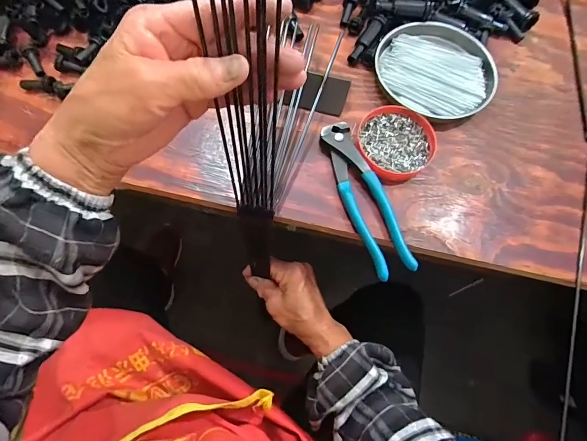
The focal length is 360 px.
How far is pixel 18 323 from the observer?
213 mm

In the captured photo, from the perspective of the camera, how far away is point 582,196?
0.39m

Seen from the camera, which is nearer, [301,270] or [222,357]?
[301,270]

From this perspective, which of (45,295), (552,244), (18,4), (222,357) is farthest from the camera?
(222,357)

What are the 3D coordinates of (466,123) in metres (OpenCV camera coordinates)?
(0.195, -0.109, 0.416)

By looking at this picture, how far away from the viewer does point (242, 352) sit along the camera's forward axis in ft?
3.76

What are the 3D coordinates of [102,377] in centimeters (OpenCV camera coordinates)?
(-25.2, 20.7, 46.9)

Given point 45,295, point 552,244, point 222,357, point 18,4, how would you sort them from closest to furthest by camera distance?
point 45,295 → point 552,244 → point 18,4 → point 222,357

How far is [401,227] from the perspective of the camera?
364 millimetres

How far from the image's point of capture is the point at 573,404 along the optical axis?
30.99 inches

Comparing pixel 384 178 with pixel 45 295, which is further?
pixel 384 178

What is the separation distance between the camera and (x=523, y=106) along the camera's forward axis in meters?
0.43

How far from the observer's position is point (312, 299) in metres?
0.41

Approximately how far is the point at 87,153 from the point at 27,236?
0.06 meters

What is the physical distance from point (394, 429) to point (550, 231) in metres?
0.25

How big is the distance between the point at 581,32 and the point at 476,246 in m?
0.35

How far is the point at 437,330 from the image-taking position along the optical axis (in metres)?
1.18

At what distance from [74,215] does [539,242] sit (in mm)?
403

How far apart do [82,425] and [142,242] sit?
823 millimetres

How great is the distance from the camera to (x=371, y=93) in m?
0.42

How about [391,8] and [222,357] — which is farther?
[222,357]

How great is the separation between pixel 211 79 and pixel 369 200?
0.706 feet

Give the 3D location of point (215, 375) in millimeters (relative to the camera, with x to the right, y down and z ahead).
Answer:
(-94, 184, 431)
